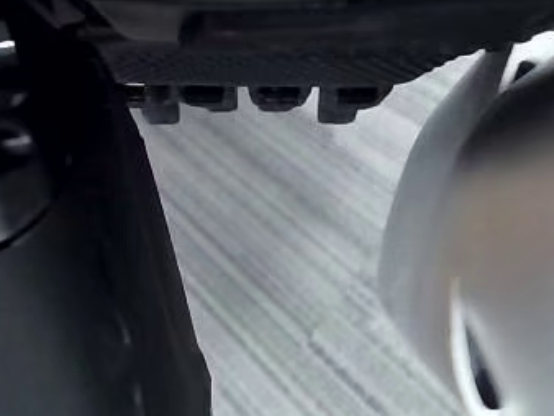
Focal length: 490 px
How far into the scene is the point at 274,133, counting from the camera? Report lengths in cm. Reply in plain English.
The distance from the camera to the point at 274,133 is 69 centimeters.
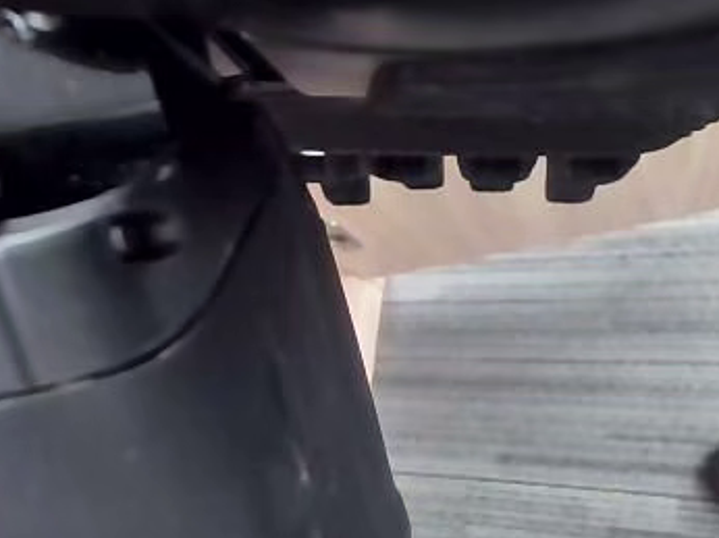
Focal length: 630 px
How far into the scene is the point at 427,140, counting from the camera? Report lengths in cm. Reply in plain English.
The distance from the camera to the point at 427,140 is 8 centimeters.
